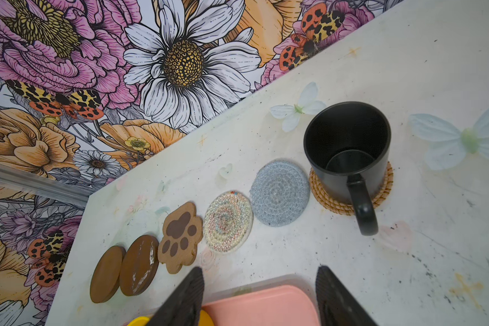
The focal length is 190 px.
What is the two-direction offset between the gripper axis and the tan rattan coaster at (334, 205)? Right 4.2 inches, down 2.8 inches
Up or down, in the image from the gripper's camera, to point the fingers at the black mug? Up
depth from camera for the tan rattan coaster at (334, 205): Approx. 10.3 inches
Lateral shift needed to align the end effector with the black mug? Right 4.7 inches
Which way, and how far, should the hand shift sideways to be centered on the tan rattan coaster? Right 4.2 inches
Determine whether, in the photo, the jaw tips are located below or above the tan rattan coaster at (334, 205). Below
